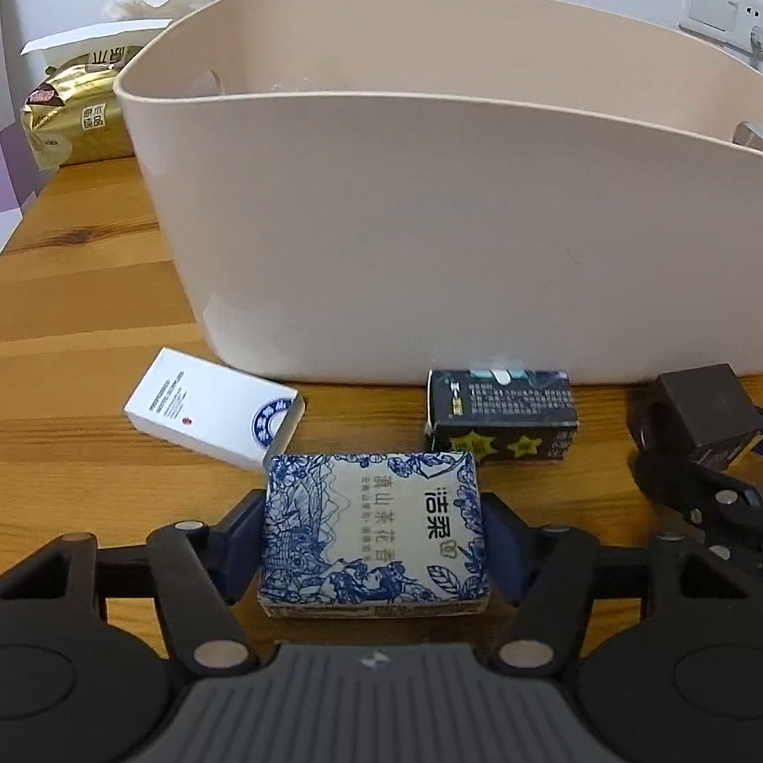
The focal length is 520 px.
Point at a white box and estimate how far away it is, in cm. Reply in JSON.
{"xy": [221, 412], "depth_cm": 17.4}
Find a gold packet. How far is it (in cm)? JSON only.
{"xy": [74, 117], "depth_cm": 29.9}
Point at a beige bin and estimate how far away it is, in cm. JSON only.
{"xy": [410, 179], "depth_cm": 11.6}
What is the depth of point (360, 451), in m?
0.183
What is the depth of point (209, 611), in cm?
6.9
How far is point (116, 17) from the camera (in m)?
0.322
